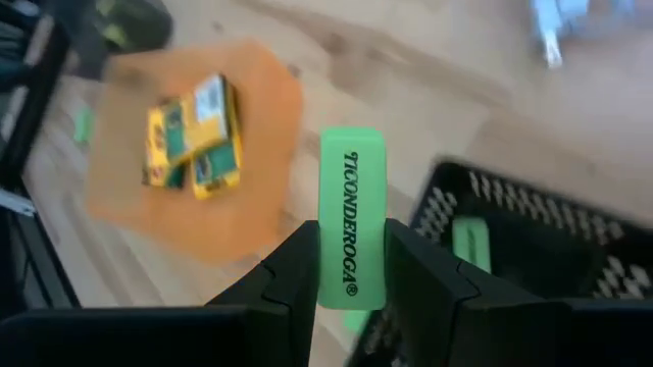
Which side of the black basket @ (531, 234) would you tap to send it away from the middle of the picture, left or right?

left

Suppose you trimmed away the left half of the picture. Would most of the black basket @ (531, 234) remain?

yes

